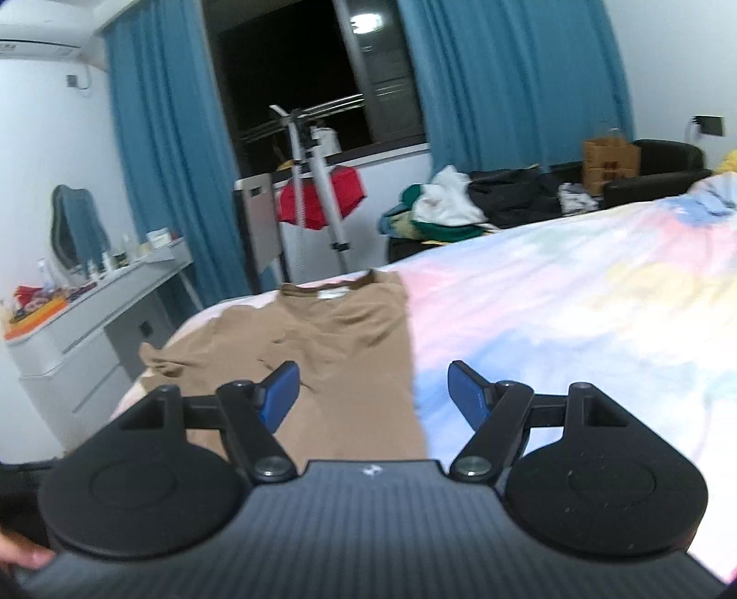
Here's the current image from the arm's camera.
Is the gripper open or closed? Open
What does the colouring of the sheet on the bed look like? It has soft, blurry patches of pastel pink, blue, yellow and white.
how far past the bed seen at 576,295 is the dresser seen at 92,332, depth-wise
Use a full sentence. Relative to the bed seen at 576,295, the dresser seen at 92,332 is further back by 1.7 ft.
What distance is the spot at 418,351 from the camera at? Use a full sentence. From the look of it, the spot at 418,351 is 1.5 ft from the camera.
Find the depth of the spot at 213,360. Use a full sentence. The range from the camera to the spot at 213,360 is 1.7 ft.
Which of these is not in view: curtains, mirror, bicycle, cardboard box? Bicycle
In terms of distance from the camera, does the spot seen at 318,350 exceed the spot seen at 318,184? No.
